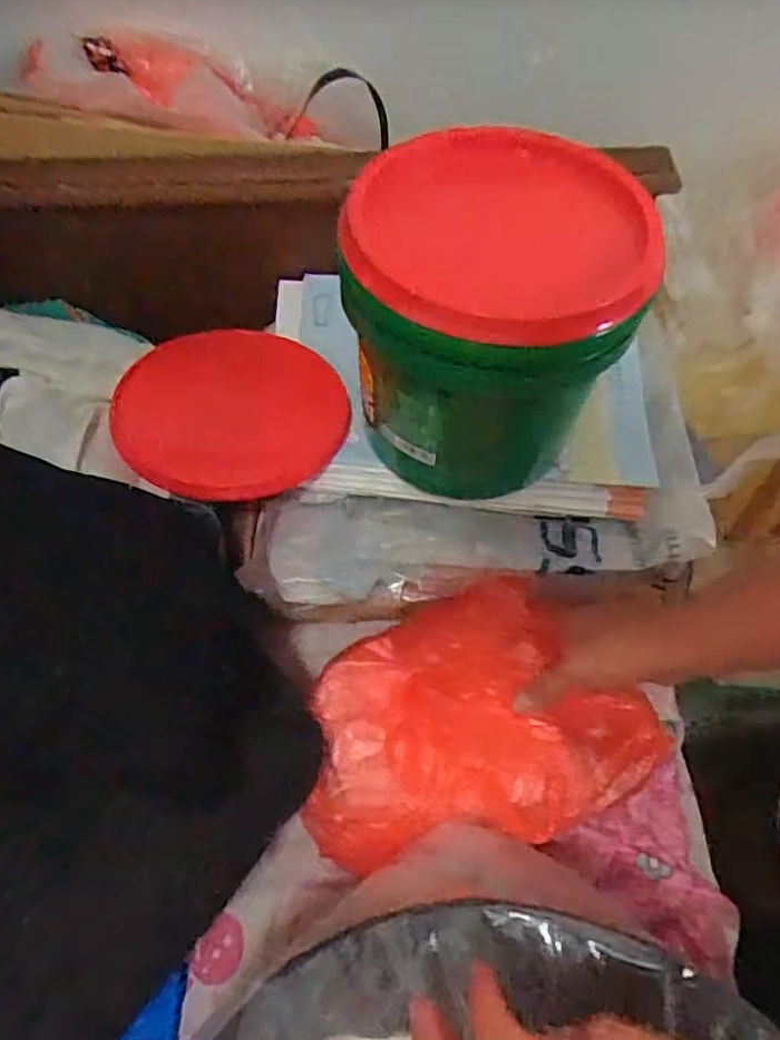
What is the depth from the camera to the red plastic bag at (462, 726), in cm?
51.9
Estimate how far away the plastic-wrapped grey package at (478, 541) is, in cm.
54.1
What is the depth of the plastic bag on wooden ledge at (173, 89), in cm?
59.9
